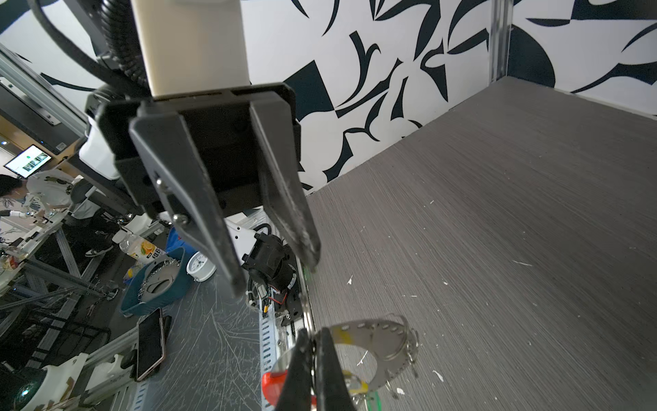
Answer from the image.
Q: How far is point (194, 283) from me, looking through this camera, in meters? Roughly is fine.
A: About 0.73 m
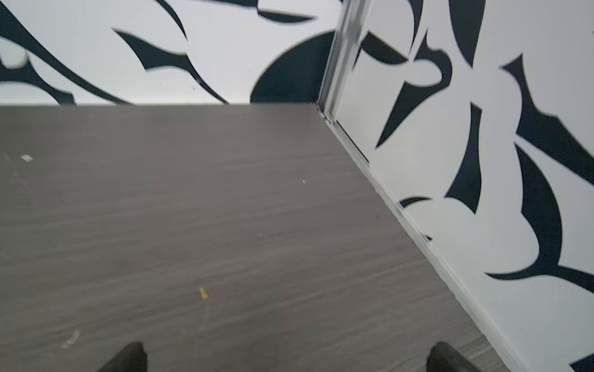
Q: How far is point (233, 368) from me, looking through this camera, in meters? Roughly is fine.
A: About 0.21 m
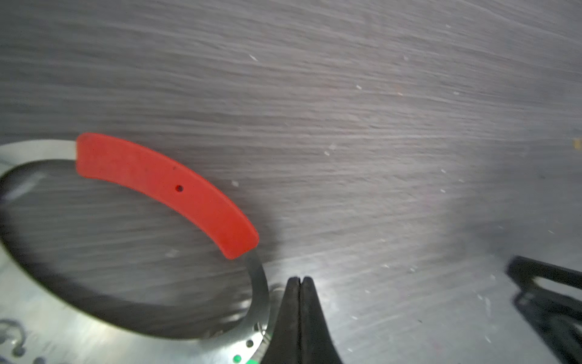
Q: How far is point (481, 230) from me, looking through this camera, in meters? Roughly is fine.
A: About 0.17 m
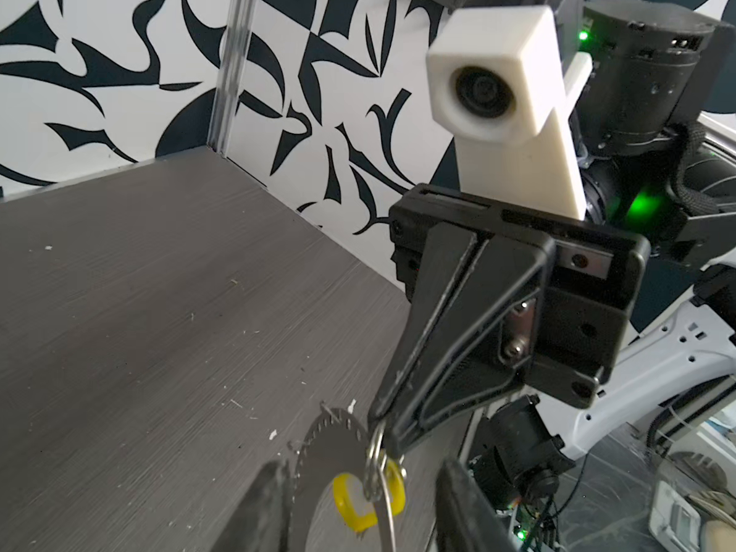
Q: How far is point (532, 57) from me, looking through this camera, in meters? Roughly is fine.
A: About 0.11 m
